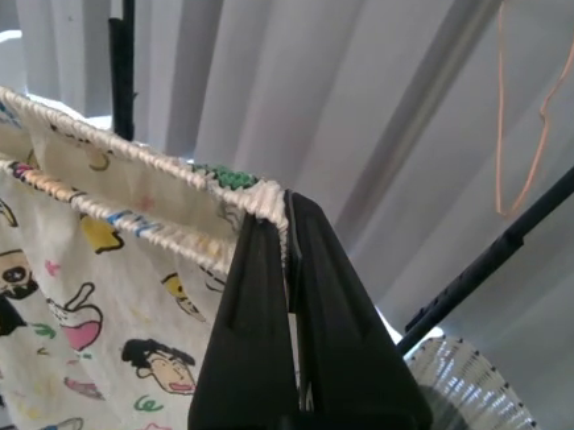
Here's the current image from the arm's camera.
Q1. Farther one, the spot at (31, 15) or the spot at (454, 125)? Tell me briefly.
A1. The spot at (31, 15) lies farther out.

Q2. Which object lies further away from the lens, the spot at (562, 61) or the spot at (545, 405)? Tell me briefly.
A2. My answer is the spot at (545, 405).

Q3. distance from camera to the spot at (515, 408)? Tell me briefly.
A3. Roughly 30.7 inches from the viewpoint.

Q4. Tell me the distance between the camera and the spot at (335, 184). Tell me briefly.
A4. Roughly 45.3 inches from the viewpoint.

